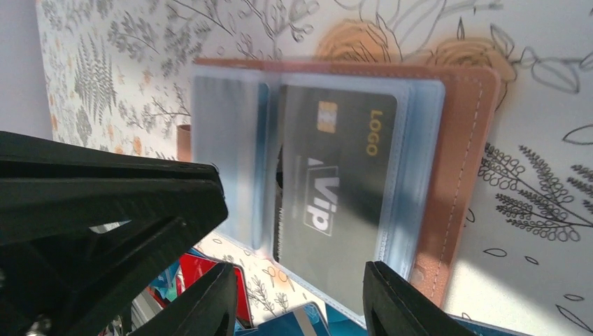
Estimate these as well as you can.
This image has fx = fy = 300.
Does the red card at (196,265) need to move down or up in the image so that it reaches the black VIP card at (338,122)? up
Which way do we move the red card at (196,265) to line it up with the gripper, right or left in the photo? right
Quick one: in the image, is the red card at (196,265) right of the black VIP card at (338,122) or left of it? left
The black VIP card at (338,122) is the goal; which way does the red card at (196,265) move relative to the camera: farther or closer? closer
